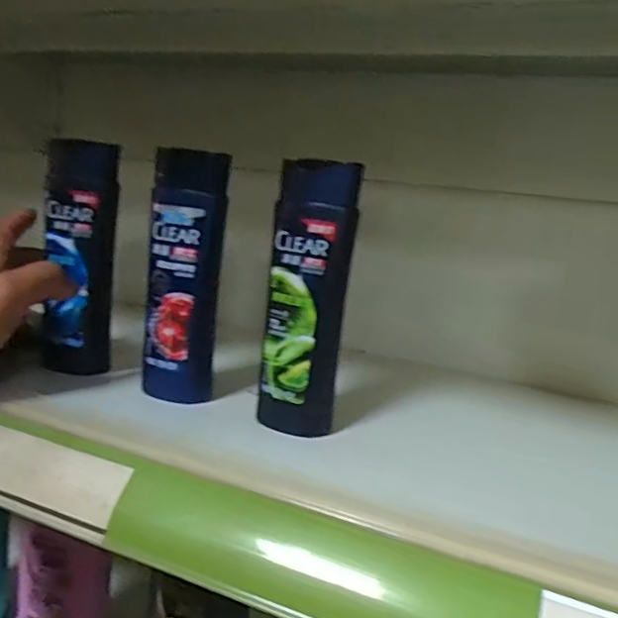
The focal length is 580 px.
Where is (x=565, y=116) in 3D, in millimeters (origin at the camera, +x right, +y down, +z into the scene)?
(257, -193, 578)

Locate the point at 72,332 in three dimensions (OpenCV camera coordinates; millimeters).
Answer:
(-177, 17, 431)

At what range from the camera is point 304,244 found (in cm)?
35.3

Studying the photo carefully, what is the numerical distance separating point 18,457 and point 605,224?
0.557 metres

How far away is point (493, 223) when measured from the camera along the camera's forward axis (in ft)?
2.016

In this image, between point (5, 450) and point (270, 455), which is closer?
point (5, 450)

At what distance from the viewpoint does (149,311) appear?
15.75 inches

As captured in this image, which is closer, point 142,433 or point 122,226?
point 142,433

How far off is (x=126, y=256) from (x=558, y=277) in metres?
0.423

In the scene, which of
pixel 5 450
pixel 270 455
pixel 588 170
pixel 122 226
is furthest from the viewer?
pixel 588 170

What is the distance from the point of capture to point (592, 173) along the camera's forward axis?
580mm

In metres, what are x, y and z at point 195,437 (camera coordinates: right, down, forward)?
(-0.072, 0.081, 0.366)

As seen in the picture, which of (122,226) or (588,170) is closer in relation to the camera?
(122,226)

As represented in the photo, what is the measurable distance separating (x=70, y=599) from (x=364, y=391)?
279 millimetres

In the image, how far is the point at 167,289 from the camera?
39.3 centimetres

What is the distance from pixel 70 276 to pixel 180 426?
152 millimetres

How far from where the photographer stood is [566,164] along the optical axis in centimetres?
58.9

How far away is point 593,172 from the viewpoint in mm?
579

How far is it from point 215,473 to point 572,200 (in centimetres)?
46.4

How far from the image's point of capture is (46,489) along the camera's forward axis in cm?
30.7

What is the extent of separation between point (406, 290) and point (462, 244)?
0.078m

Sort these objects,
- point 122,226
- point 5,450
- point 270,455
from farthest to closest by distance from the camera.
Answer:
point 122,226 → point 270,455 → point 5,450

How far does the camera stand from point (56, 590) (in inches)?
17.52
